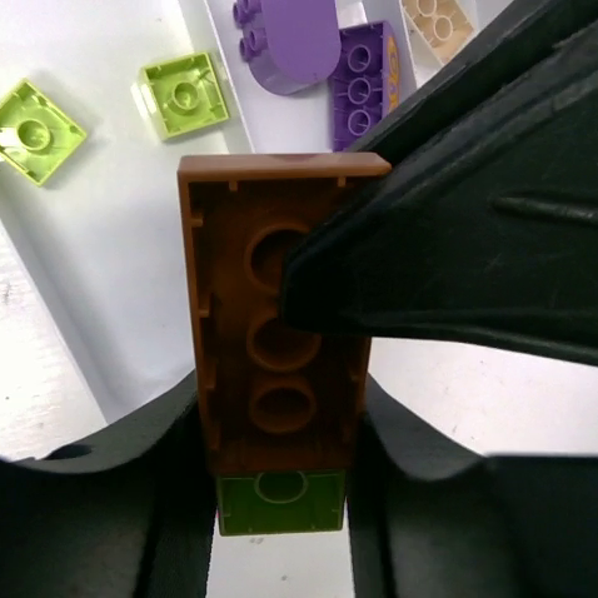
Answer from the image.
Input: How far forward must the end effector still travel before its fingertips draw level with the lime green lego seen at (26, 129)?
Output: 10.4 centimetres
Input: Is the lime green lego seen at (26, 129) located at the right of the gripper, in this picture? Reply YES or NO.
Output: NO
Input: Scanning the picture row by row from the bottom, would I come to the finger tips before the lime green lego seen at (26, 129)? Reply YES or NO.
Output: YES
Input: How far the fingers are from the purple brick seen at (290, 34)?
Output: 16.3 centimetres
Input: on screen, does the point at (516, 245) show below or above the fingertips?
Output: above
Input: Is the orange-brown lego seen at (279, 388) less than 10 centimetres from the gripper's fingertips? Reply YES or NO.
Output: YES
